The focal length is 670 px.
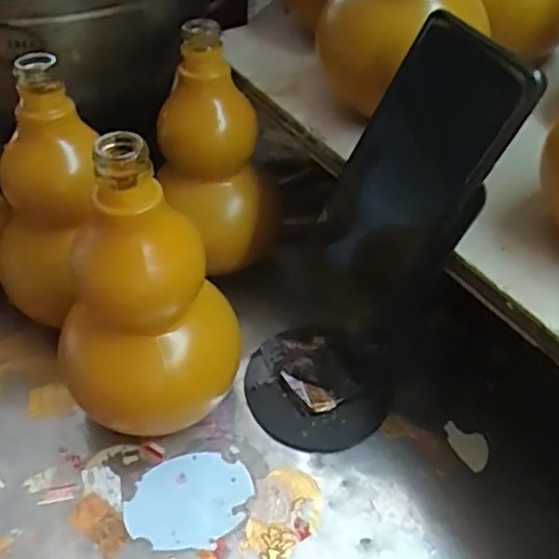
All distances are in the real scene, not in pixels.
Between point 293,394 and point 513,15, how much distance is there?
289 mm

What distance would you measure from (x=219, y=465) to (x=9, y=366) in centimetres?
15.7

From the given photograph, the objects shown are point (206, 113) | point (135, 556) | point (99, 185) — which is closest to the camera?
point (99, 185)

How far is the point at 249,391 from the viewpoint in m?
0.421

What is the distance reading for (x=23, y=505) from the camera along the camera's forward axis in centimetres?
36.6

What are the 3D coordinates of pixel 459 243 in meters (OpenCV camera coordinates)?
(0.089, -0.018, 0.333)

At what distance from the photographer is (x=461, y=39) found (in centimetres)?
31.5

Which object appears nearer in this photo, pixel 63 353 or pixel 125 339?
pixel 125 339

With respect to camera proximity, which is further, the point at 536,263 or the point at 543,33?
the point at 543,33

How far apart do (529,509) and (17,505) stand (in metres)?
0.285

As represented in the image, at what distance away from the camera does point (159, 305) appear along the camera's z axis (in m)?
0.336

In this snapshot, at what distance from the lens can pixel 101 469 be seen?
38.5 centimetres

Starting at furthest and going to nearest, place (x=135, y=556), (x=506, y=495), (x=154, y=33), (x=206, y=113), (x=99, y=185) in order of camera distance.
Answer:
(x=154, y=33), (x=206, y=113), (x=506, y=495), (x=135, y=556), (x=99, y=185)

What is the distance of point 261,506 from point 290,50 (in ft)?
1.010

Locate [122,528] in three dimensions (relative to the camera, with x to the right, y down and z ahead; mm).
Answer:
(-85, 134, 361)

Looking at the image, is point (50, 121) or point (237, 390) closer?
point (50, 121)

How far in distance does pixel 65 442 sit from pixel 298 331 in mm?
162

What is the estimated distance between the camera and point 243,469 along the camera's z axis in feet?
1.284

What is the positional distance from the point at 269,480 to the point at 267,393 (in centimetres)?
5.6

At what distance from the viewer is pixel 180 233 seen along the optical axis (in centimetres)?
32.0

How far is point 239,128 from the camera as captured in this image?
0.445m

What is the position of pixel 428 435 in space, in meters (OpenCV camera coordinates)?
(0.090, 0.095, 0.410)

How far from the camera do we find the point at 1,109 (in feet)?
1.699
